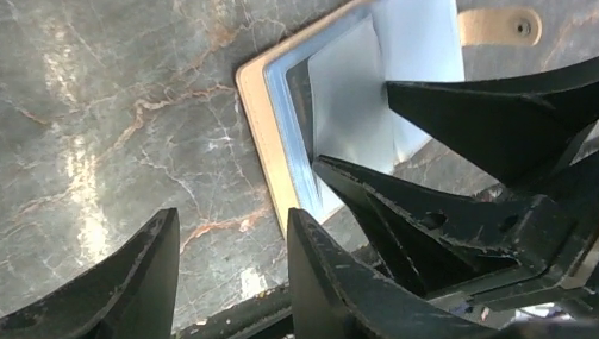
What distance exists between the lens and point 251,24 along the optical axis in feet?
0.738

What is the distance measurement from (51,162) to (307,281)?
0.124 metres

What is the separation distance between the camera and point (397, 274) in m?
0.244

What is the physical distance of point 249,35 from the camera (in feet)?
0.740

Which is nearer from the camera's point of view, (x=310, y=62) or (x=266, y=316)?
(x=310, y=62)

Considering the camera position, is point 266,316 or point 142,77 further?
point 266,316

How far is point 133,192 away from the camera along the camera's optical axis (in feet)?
0.678

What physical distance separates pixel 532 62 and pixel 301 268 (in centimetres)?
35.5

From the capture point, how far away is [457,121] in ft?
0.837

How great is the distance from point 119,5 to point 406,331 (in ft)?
0.532

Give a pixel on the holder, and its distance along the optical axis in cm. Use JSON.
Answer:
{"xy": [370, 48], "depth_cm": 27.1}

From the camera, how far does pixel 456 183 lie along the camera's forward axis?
0.376 m

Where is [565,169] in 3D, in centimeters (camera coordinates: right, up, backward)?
(10.0, 0.0, -20.8)

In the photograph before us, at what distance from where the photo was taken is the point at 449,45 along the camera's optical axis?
12.47 inches

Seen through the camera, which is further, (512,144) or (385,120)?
(385,120)

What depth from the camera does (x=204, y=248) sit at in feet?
0.785

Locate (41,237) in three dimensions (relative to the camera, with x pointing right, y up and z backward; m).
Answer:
(-0.098, -0.026, -0.185)

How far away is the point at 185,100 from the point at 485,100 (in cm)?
13.0
